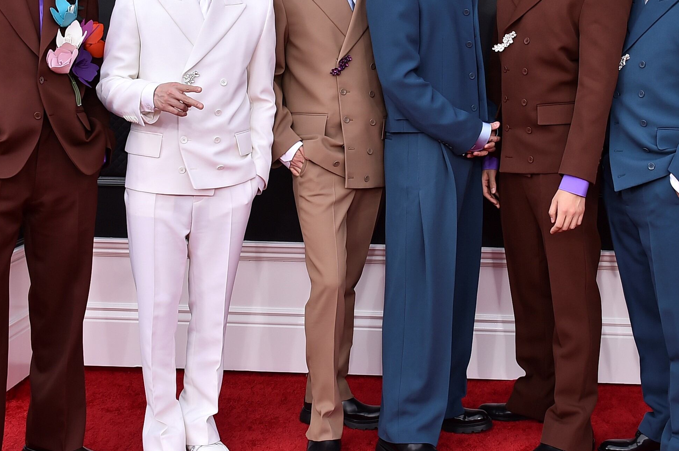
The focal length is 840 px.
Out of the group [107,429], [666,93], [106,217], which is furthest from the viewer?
[106,217]

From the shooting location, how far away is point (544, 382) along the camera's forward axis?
9.48 feet

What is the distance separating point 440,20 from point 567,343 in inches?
42.6

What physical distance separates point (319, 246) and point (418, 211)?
1.10ft

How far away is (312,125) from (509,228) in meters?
0.73

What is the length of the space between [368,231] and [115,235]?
1270mm

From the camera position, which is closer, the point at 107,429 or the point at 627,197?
the point at 627,197

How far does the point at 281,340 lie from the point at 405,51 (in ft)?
4.80

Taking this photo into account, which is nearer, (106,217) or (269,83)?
(269,83)

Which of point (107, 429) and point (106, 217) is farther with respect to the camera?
point (106, 217)

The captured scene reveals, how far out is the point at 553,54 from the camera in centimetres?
246

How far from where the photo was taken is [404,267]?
259 centimetres

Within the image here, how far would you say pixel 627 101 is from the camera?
241cm

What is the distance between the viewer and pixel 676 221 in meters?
2.37

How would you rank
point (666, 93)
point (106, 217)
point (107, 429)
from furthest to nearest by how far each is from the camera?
1. point (106, 217)
2. point (107, 429)
3. point (666, 93)

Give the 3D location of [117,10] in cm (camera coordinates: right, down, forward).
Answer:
(-64, -63, 245)

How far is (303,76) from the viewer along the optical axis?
2.65 metres

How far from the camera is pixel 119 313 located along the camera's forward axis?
349 cm

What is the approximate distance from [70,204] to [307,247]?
2.37 feet

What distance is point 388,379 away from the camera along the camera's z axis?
8.68 ft

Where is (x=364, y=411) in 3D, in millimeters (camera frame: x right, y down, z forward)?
(91, 653, 3003)

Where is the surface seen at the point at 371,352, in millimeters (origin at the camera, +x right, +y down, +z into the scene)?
(133, 505, 3385)

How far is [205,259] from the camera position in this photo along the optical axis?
2584 millimetres
